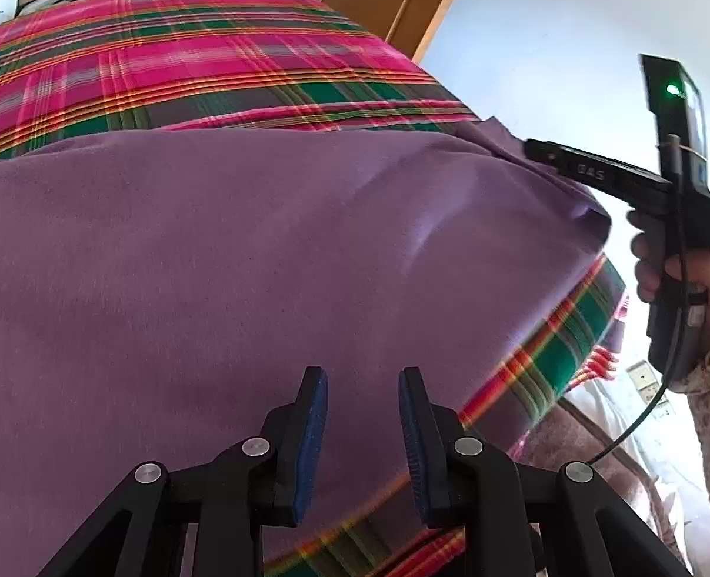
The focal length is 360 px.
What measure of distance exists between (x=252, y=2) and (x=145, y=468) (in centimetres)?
58.9

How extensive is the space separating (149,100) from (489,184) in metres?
0.259

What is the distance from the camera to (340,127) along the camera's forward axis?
0.845 feet

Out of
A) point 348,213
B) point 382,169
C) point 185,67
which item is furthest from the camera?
point 185,67

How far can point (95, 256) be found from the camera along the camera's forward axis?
12.5 cm

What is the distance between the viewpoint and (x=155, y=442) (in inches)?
4.03

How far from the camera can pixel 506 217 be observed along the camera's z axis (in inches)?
9.31

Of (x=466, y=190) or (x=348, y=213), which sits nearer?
(x=348, y=213)

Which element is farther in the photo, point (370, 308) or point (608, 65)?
point (608, 65)

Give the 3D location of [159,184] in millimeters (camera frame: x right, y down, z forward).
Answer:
(-97, -51, 155)

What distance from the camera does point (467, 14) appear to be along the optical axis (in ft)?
3.106

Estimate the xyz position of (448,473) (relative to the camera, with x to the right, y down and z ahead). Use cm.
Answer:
(2.1, 4.3, 7.4)

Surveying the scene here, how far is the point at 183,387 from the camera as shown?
0.117 metres

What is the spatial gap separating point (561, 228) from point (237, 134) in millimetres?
249

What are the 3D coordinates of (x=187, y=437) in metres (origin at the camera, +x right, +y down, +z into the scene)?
(-0.058, 0.051, 0.108)

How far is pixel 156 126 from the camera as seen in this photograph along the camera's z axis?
0.647ft

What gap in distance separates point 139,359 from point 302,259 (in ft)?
0.274

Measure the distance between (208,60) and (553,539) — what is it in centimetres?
37.8

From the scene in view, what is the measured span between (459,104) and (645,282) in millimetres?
291

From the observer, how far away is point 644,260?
191 millimetres

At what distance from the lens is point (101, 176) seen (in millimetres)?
143

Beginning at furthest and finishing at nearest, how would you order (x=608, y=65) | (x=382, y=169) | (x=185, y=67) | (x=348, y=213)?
(x=608, y=65), (x=185, y=67), (x=382, y=169), (x=348, y=213)

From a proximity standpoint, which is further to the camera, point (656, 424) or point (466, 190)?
point (656, 424)
